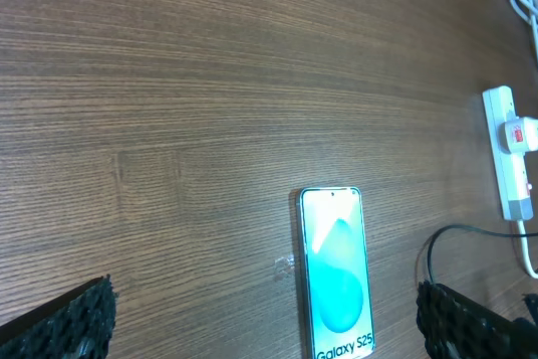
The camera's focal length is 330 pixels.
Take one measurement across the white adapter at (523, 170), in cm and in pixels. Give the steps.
Actual size ≈ 19.7 cm
Opposite edges: (509, 87), (532, 216)
Apparent size = √((532 - 509)² + (216 - 87)²) = 131 px
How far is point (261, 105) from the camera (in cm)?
26.2
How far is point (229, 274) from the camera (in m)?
0.227
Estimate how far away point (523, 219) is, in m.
0.472
